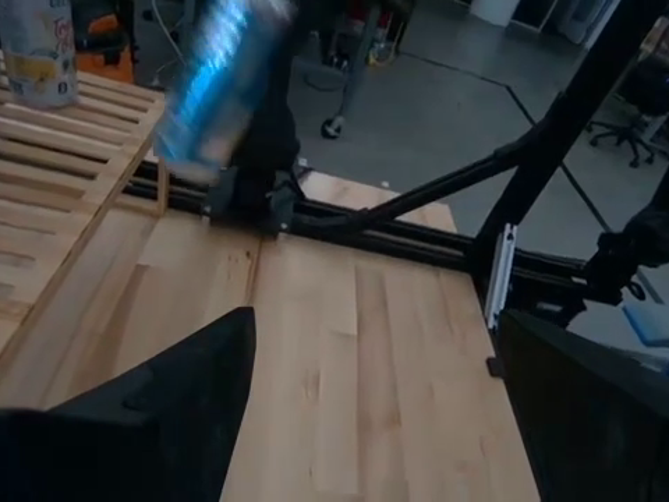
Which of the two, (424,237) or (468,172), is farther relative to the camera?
(424,237)

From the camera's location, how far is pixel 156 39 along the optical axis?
10.450 ft

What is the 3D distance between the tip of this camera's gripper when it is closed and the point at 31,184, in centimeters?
36.8

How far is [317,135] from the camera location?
111.42 inches

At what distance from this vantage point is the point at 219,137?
32.7 cm

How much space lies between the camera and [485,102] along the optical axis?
4243 millimetres

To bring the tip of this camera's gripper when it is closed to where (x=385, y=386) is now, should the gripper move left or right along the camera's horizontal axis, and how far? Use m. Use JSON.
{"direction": "right", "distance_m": 0.046}

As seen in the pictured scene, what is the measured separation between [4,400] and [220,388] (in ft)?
1.391

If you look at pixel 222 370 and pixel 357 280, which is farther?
pixel 357 280

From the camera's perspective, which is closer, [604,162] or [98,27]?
[98,27]

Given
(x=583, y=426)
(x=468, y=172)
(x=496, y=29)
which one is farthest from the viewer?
(x=496, y=29)

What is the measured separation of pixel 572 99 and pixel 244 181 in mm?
427

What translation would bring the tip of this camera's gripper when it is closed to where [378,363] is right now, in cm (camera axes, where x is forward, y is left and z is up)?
(43.1, -4.0, -11.5)

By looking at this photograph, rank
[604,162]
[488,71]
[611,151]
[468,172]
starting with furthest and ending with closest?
[488,71] > [611,151] > [604,162] > [468,172]

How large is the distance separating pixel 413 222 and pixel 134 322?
0.473 meters

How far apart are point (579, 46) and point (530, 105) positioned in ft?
8.687

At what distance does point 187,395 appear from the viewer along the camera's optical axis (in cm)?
6.8

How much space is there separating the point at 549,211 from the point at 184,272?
2.913m

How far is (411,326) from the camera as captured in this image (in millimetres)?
599

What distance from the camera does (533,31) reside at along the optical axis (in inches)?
247.97

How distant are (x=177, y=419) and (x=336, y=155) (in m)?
2.698

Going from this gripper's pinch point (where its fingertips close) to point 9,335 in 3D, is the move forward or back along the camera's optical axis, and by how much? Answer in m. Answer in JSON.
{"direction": "forward", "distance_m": 0.154}

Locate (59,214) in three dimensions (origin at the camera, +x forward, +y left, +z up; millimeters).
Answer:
(345, 209, 28)

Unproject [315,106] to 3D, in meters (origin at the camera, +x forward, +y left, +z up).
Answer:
(3.123, 0.128, 0.994)

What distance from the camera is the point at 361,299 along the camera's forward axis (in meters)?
0.611

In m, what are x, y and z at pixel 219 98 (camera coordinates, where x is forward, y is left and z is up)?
(0.311, 0.078, 0.104)

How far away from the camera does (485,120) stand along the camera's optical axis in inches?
152.64
